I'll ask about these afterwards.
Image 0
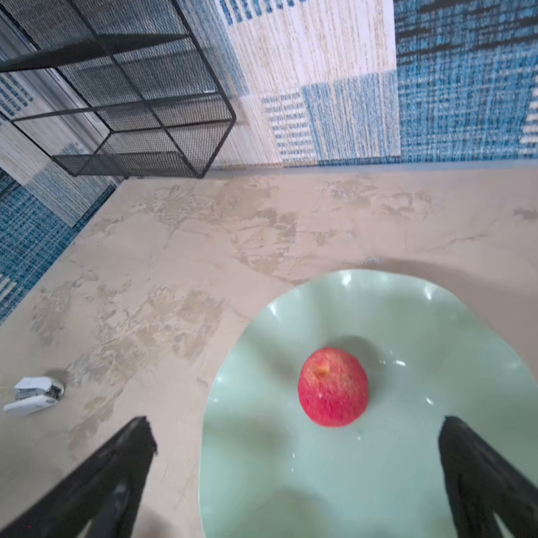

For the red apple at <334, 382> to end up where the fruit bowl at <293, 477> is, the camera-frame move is 0.032 metres left, 0.077 metres down and 0.014 metres forward.
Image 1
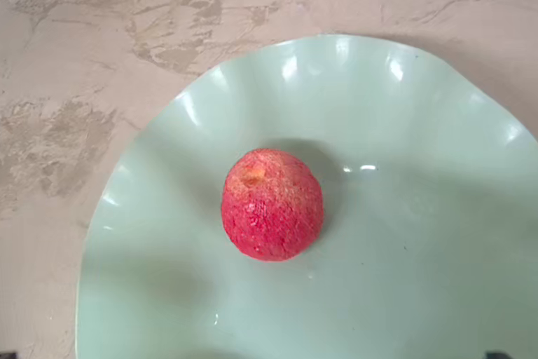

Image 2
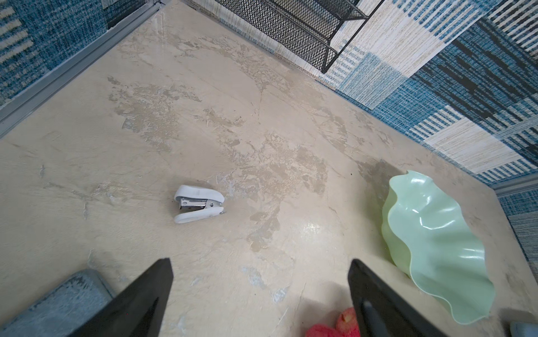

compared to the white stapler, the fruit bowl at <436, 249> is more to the right in this shot.
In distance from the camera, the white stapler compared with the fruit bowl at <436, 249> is closer.
